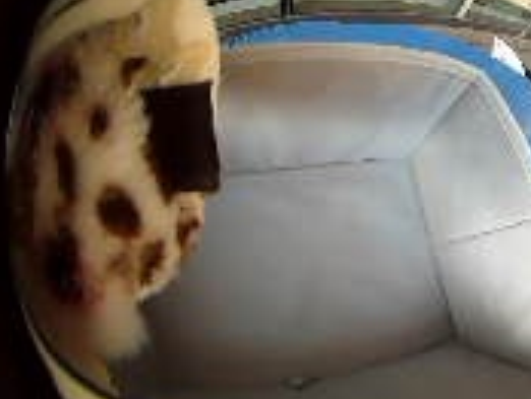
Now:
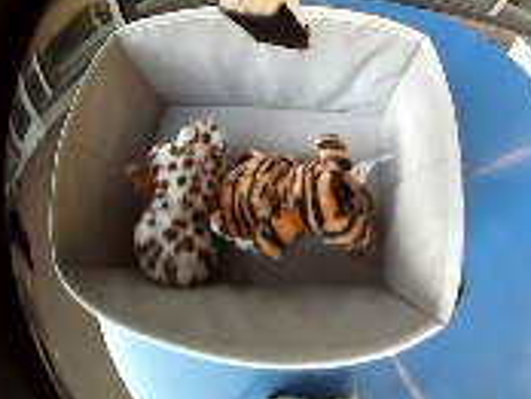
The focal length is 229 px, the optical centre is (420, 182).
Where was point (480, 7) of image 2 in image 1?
[448, 12]
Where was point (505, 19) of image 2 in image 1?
[473, 20]
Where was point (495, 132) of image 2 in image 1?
hidden
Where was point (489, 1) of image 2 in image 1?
[455, 4]
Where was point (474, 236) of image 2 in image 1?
hidden
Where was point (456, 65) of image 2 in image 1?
hidden
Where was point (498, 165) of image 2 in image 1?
hidden
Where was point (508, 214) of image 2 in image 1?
out of view
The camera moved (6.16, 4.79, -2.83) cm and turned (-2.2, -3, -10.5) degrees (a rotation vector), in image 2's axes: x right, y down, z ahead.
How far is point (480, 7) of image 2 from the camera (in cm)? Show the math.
In image 1: (448, 12)
Lens distortion: too large to triangulate
Estimated depth ≈ 141.2 cm
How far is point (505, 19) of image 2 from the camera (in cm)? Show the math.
In image 1: (473, 20)
Lens distortion: too large to triangulate
Estimated depth ≈ 153.3 cm
